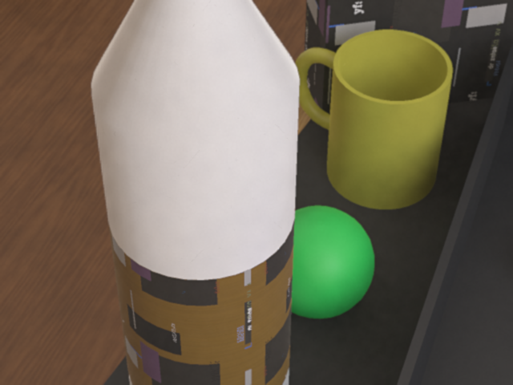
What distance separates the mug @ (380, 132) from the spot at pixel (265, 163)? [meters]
It comes to 0.247m.

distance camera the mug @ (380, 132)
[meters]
0.704m or so.

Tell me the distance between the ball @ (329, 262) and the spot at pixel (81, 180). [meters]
1.353m

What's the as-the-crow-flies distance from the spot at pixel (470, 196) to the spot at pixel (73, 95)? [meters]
Estimated: 1.530m.

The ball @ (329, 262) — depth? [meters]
I'd say 0.641m.

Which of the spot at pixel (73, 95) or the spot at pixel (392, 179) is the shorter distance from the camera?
Looks like the spot at pixel (392, 179).

